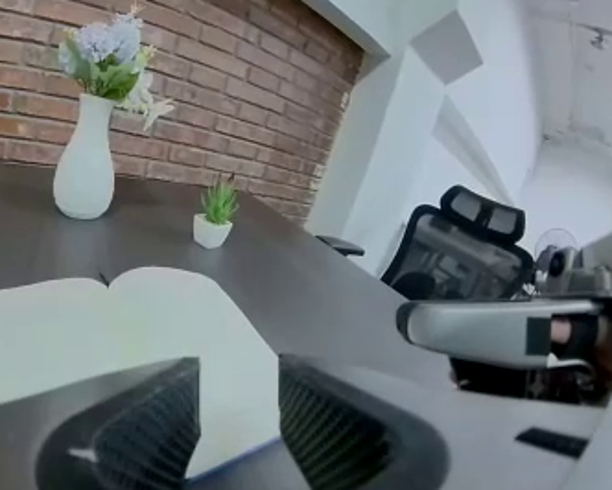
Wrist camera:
Could you estimate how far the book @ [104, 330] is from the camera? Answer in a sentence.
The depth is 20.6 cm.
Could you estimate how far the spot at [393, 194] is from the camera? Answer in a sentence.
The depth is 126.1 cm.
Could you estimate how far the spot at [476, 258] is from the camera? Answer in a sentence.
The depth is 108.5 cm.
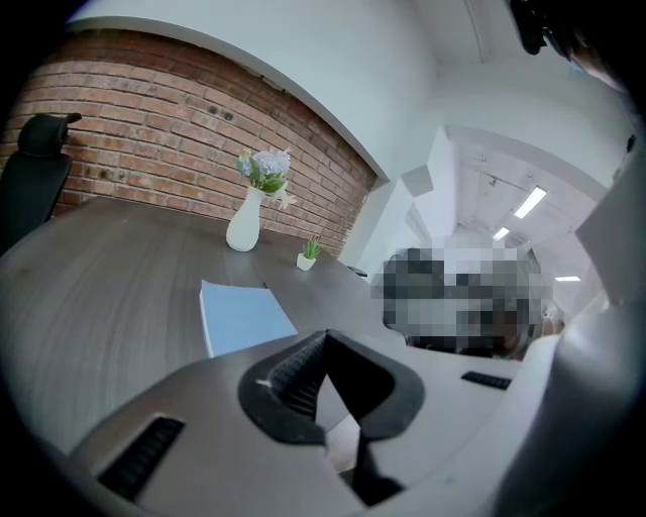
Could you estimate how far the book @ [242, 315] is from the camera? Answer in a sentence.
The depth is 23.9 cm.
Could you estimate how far the spot at [366, 209] is from the camera? Answer in a sentence.
The depth is 119.8 cm.
Could you estimate how far the spot at [221, 312] is from the camera? Answer in a sentence.
The depth is 22.1 cm.
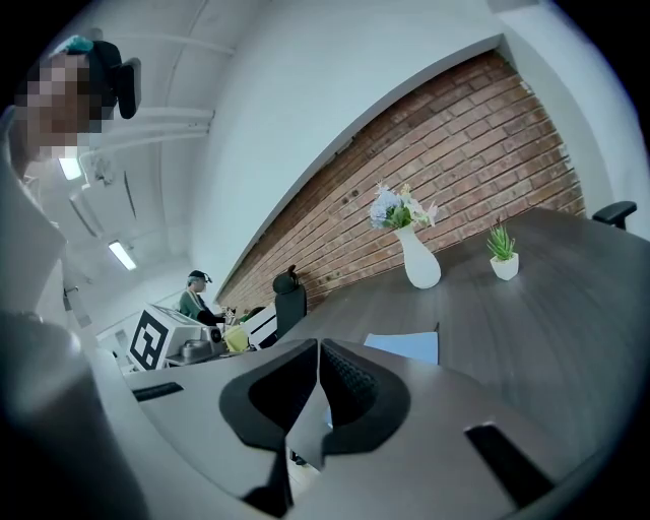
Could you estimate how far the black office chair @ [288, 298] is from the camera? Answer in a sentence.
The depth is 107.7 cm.
Could you estimate how far the thin light-blue book @ [407, 348] is from the camera? Answer in a sentence.
The depth is 25.8 cm.
Could you estimate how far the spot at [285, 140] is from the camera? Answer in a sentence.
The depth is 72.1 cm.
